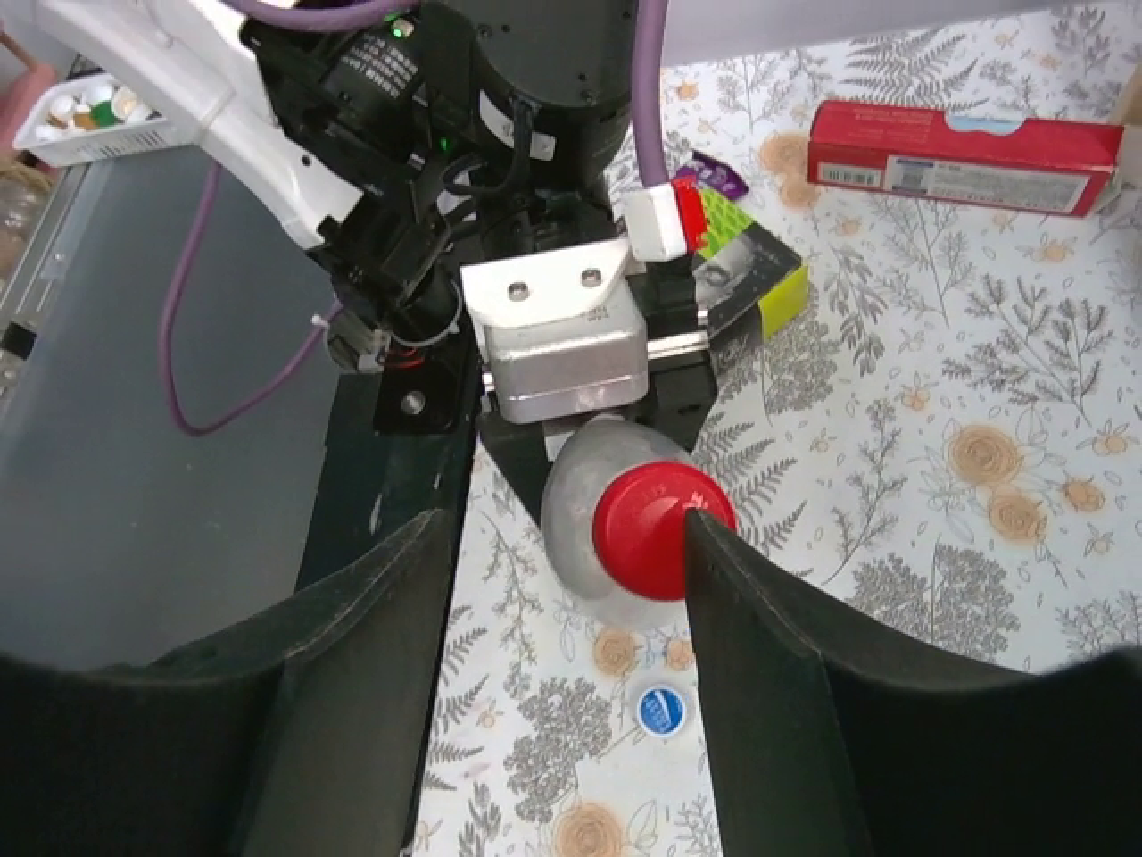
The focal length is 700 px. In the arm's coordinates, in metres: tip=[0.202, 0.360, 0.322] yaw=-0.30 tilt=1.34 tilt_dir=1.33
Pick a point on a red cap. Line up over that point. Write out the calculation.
Red cap: at (643, 531)
Spot straight below the gripper: (614, 589)
Offset right in the picture: about 0.015 m
Offset up in the picture: about -0.001 m
Picture right, in the arm's axes = (cos(yaw), sin(yaw)) = (cos(-0.30), sin(-0.30)) = (0.955, -0.296)
Picture up, in the arm's axes = (-sin(yaw), cos(yaw)) = (0.296, 0.955)
Move = offset right * picture right + offset up * picture up = 0.015 * (0.955, -0.296) + (-0.001) * (0.296, 0.955) = (0.014, -0.005) m
Target = tip + move = (0.202, 0.360) + (0.014, -0.005) = (0.216, 0.355) m
Distance to move = sqrt(0.014^2 + (-0.005)^2) = 0.015 m
Lined up already (within 0.02 m)? 0.015 < 0.02, so yes
